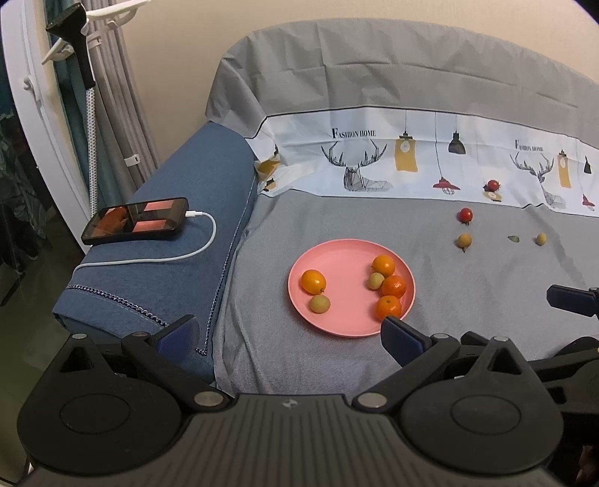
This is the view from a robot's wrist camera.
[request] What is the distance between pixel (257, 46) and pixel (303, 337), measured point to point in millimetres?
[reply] 718 mm
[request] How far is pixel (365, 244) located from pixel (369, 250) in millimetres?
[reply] 13 mm
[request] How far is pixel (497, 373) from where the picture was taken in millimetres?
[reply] 60 mm
